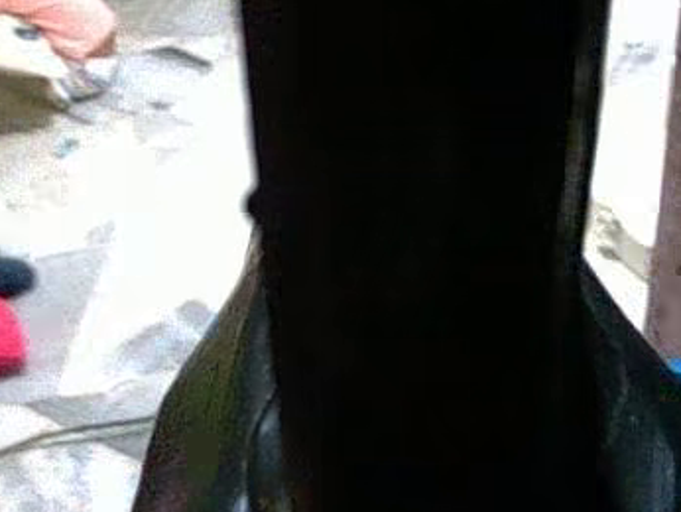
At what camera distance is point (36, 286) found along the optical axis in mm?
1286

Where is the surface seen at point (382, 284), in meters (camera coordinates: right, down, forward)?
(0.003, 0.002, 0.054)

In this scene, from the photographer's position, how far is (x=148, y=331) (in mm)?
1171

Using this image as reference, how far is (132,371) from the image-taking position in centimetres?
112.4

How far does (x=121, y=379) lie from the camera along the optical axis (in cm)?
111.9

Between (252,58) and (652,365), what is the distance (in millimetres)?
43

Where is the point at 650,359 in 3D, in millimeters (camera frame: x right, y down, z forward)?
(27, 9, 69)

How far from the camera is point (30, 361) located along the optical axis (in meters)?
1.170

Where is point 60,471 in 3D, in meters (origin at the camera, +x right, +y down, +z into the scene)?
(-0.349, 0.267, 1.029)

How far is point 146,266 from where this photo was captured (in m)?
1.276

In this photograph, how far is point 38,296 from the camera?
4.165 ft

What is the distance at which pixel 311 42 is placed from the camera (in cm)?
4.9

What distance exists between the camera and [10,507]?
1005 mm
